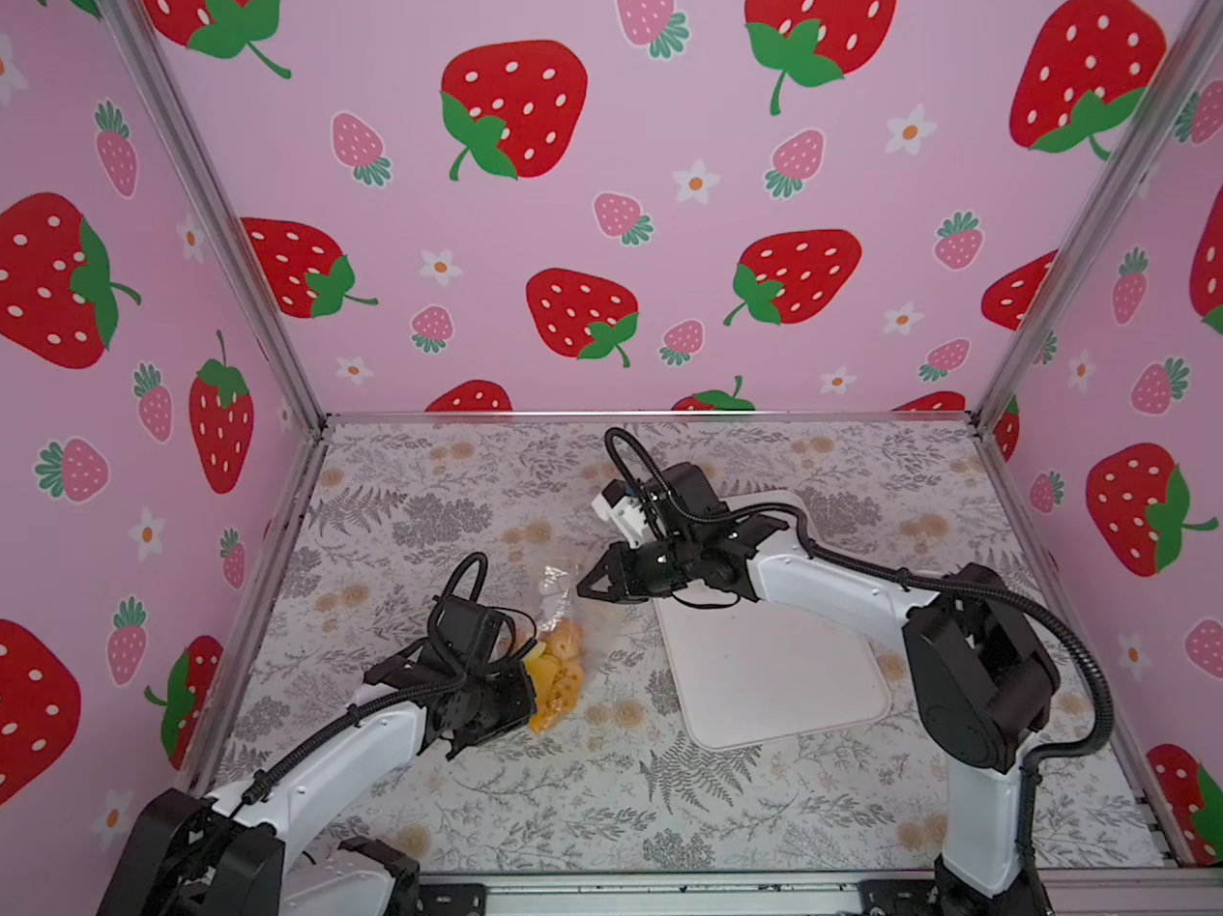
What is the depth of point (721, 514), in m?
0.747
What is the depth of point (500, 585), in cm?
102.5
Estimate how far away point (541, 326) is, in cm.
114.0
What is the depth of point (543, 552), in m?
1.049
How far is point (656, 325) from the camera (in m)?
1.140
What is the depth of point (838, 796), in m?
0.845
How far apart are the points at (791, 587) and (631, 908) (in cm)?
41.8
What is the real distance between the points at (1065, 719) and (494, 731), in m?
0.720
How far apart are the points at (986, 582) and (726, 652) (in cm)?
47.3
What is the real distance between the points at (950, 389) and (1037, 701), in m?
0.816
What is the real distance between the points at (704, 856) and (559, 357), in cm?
76.4
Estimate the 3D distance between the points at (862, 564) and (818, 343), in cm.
65.8
